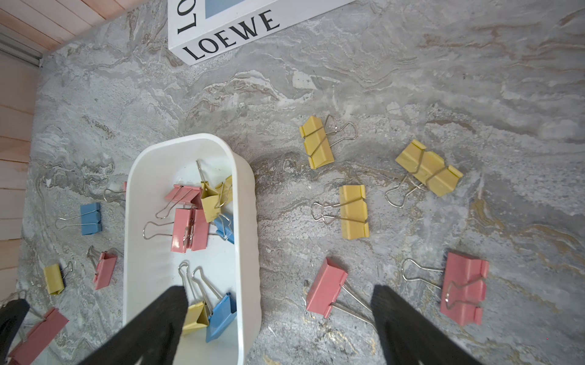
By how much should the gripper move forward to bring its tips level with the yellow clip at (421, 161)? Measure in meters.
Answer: 0.115 meters or so.
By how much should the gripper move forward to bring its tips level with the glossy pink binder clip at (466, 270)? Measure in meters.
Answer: 0.059 meters or so.
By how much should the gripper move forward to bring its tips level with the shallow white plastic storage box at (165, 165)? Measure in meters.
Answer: 0.199 meters or so.
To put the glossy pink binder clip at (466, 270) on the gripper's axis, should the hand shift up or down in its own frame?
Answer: In the end effector's frame, pointing straight at the glossy pink binder clip at (466, 270) requires the gripper to move down.
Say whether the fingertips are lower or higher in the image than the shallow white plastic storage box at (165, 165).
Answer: In the image, the fingertips appear lower than the shallow white plastic storage box at (165, 165).
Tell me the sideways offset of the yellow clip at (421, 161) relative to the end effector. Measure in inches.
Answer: Just about 5.1 inches to the right.
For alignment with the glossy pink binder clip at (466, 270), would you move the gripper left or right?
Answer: Right, as far as I can tell.
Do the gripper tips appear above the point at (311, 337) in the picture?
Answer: Yes.
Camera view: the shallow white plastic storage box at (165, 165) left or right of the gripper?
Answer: Left!
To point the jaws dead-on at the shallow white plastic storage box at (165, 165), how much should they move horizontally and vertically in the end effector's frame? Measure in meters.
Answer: Go 0.162 meters to the left and 0.022 meters down.
